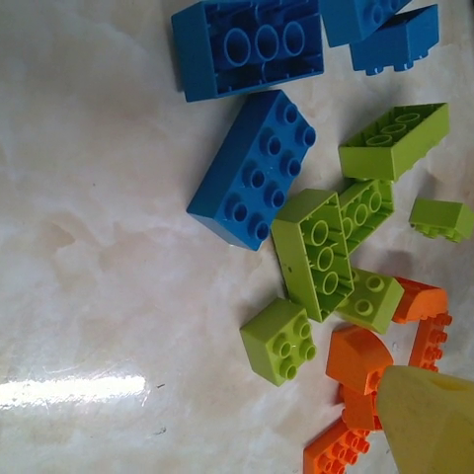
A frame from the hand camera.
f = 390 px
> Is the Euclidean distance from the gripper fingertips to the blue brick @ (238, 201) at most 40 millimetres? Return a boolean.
false
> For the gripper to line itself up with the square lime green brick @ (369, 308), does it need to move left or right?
right
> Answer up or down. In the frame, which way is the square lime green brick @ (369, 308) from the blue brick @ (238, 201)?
down
